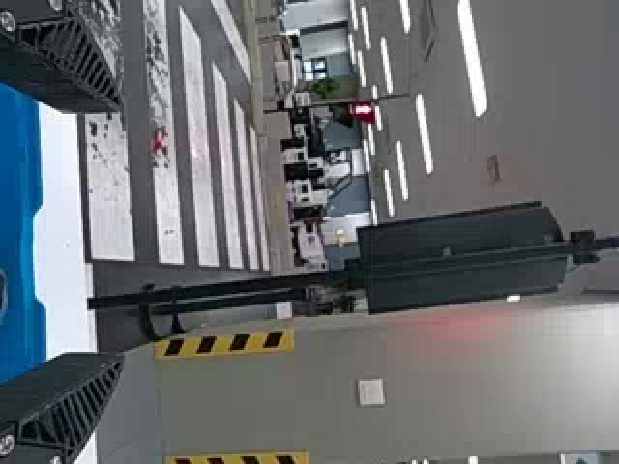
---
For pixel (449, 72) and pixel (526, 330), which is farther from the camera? pixel (449, 72)
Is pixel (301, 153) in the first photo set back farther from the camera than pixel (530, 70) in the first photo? Yes
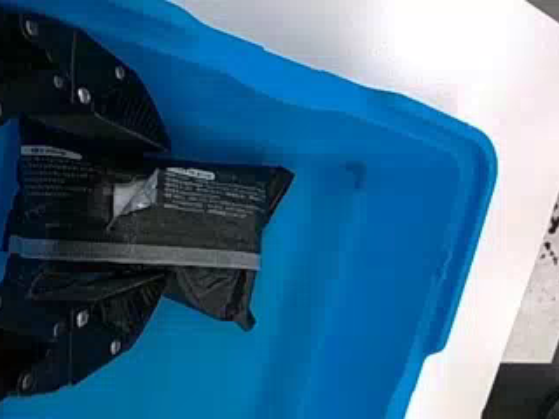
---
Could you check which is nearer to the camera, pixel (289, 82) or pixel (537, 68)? pixel (289, 82)
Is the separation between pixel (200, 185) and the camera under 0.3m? Yes
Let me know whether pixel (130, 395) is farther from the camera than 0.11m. Yes
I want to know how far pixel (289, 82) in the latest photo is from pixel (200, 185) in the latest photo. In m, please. 0.07
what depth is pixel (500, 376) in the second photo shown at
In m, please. 1.63
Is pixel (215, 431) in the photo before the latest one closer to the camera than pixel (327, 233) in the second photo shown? No
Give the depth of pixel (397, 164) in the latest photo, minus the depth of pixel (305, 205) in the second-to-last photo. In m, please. -9.77
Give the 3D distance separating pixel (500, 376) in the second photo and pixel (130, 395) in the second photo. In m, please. 1.87
